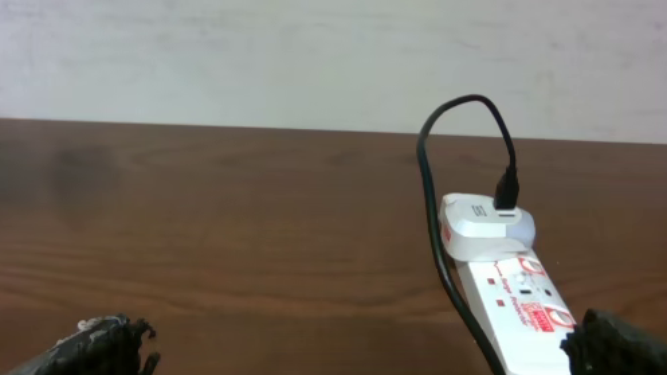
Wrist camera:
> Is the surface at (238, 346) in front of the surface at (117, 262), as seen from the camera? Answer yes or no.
yes
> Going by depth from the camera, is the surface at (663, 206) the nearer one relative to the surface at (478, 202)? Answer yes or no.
no
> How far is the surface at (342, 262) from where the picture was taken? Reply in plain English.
The surface at (342, 262) appears at a camera distance of 367 mm.
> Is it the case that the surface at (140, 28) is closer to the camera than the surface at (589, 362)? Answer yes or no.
no
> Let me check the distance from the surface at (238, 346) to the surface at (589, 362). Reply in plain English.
Going straight from the surface at (238, 346) to the surface at (589, 362) covers 252 mm.
